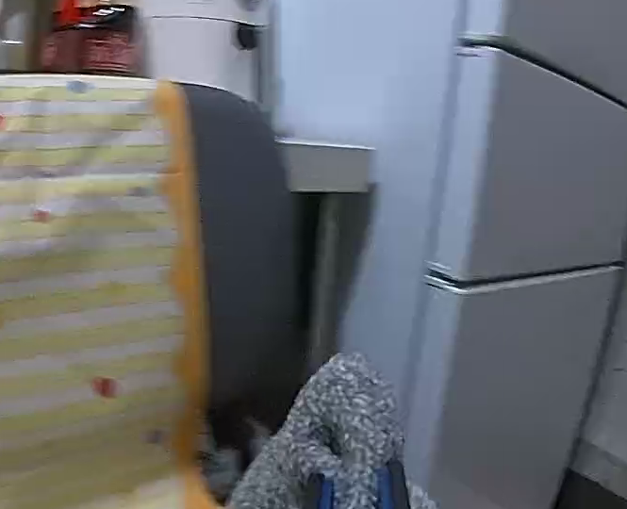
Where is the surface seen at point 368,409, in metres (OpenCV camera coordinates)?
(0.013, 0.036, 0.133)

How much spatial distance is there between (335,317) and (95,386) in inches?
16.96

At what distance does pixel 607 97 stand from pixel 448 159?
34.1cm

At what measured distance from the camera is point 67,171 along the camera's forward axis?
0.401 meters

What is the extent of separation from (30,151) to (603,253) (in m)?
0.838

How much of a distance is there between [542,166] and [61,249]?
1.801ft

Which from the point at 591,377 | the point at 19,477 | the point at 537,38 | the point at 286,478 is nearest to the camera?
the point at 286,478

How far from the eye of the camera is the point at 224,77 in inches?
28.98

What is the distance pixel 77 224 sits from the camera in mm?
401

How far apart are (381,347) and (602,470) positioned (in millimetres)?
696

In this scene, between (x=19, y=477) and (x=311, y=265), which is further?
(x=311, y=265)

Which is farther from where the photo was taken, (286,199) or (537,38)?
(537,38)

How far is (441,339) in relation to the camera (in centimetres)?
64.9

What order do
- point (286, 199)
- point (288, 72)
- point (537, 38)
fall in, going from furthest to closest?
1. point (288, 72)
2. point (537, 38)
3. point (286, 199)

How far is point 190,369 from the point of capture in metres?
0.456

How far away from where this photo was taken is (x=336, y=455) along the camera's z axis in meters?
0.128

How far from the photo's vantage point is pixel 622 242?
0.923 metres

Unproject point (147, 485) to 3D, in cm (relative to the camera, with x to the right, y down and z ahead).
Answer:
(-14.5, 19.3, 45.5)

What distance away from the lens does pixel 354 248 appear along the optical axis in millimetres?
752

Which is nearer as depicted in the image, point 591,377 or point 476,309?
point 476,309

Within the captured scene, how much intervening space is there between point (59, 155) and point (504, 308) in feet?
1.745

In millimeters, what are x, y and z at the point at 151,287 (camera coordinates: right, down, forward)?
(-124, 23, 434)

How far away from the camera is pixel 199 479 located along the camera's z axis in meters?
0.487
